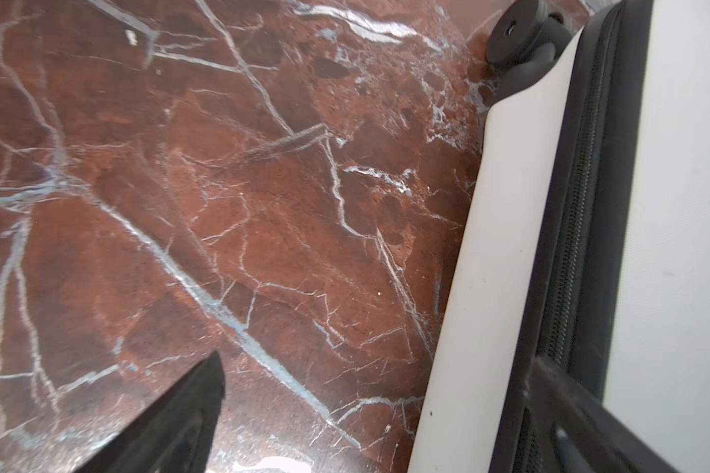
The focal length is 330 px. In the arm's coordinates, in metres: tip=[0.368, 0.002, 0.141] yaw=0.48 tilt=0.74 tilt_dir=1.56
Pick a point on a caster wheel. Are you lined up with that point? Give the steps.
Caster wheel: pixel (515, 35)
Spot straight below the gripper: (290, 308)
Offset right in the image ≈ 0.164 m
Offset up in the image ≈ 0.192 m
Image right, in the arm's axes = (cos(yaw), sin(yaw)) = (cos(0.48), sin(0.48)) = (0.887, 0.462)
Image up, in the arm's axes = (-sin(yaw), cos(yaw)) = (-0.462, 0.887)
Move = offset right · image right + offset up · image up = 0.164 · (0.887, 0.462) + 0.192 · (-0.462, 0.887) = (0.057, 0.246) m
New position = tip + move = (0.368, 0.002) + (0.057, 0.246) = (0.425, 0.248) m
Distance to move = √(0.057² + 0.246²) = 0.253 m
Lined up (within 0.02 m)? 0.253 ≥ 0.02, so no
